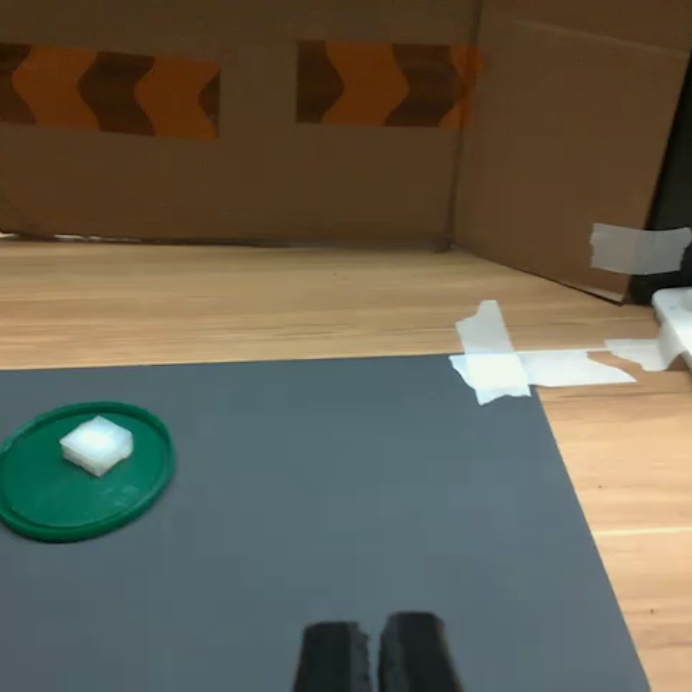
What gripper opening do I need for the white terminal @ 97,443? -> 2.9 centimetres wide.
How far away does the white terminal @ 97,443 sit from the point where this was shot? -> Its depth is about 43.6 centimetres.
Tell me how far into the scene the green lid @ 42,496 sits, measured from the camera. -> 42.1 centimetres from the camera.
